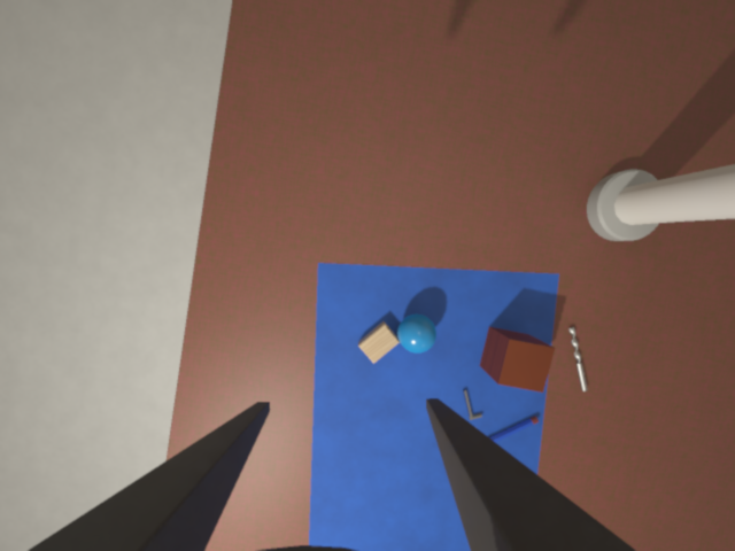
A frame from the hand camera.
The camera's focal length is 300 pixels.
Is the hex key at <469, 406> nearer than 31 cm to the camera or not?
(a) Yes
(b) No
(b)
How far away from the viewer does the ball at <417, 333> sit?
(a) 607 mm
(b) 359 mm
(b)
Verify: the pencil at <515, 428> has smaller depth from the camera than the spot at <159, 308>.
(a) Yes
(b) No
(a)
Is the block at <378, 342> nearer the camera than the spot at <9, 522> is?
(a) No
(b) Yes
(b)
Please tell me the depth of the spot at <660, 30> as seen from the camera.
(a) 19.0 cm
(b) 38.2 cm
(b)
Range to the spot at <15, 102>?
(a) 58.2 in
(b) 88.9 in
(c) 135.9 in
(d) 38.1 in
(d)
